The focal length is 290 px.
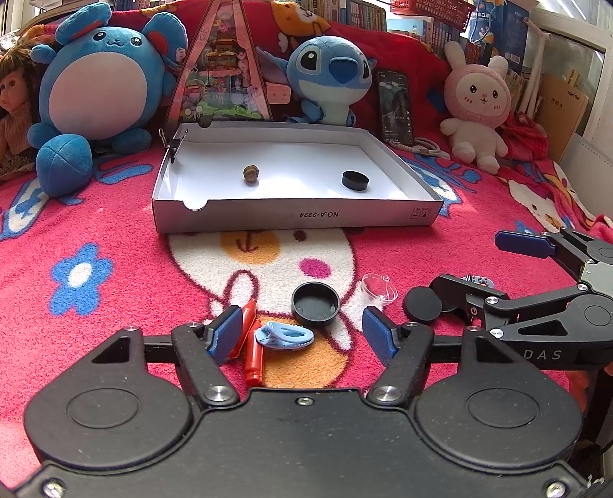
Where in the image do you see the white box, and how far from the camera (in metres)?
(299, 220), 0.259 metres

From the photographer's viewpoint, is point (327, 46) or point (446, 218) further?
point (327, 46)

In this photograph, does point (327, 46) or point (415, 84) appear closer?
point (327, 46)

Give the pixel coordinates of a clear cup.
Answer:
(377, 287)

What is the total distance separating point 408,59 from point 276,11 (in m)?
0.290

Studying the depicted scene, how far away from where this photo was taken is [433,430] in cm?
4.4

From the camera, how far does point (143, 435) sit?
40 millimetres

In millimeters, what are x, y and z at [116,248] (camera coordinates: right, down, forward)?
(-162, 6, 208)

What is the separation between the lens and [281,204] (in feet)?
0.794

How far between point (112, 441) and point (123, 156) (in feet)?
1.350

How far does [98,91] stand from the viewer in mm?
258

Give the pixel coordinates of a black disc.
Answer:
[423, 304]

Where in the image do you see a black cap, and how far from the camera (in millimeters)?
(314,304), 199 millimeters

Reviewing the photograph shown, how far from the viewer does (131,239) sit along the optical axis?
22.0cm

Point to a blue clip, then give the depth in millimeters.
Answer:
(285, 337), 163 millimeters

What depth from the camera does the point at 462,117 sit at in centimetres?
53.0

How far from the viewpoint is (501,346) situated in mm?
74

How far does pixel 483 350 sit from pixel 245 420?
0.080 meters

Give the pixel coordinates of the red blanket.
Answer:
(114, 326)

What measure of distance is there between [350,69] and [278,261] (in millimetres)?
331

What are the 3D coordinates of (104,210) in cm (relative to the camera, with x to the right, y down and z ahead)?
(-20.5, -3.1, 23.9)

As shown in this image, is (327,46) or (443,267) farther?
(327,46)

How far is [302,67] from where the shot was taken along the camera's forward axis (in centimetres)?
38.6
